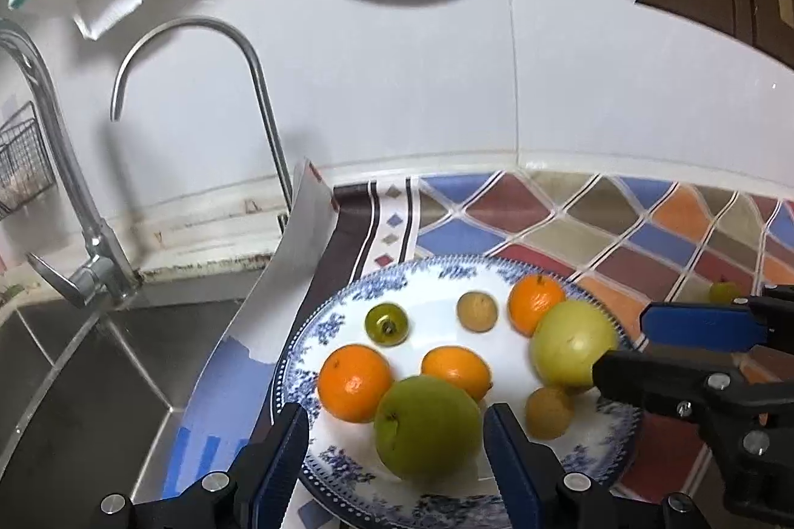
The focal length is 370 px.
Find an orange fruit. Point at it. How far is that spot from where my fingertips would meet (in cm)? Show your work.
Where the fingertips would meet: at (394, 412), depth: about 13.1 cm
Orange fruit: at (354, 380), depth: about 18.1 cm
Forward = object depth - fingertip depth = 18.1 - 13.1 = 5.0 cm
Right of the fingertips: about -2.0 cm
Down from the fingertips: about -0.3 cm
Straight-line distance = sqrt(forward^2 + right^2 + down^2) = sqrt(5.0^2 + (-2.0)^2 + (-0.3)^2) = 5.4 cm
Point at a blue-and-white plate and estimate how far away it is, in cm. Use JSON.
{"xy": [462, 514], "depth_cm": 14.3}
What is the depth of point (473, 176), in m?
0.350
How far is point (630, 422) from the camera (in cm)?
15.8
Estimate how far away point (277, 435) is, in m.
0.097
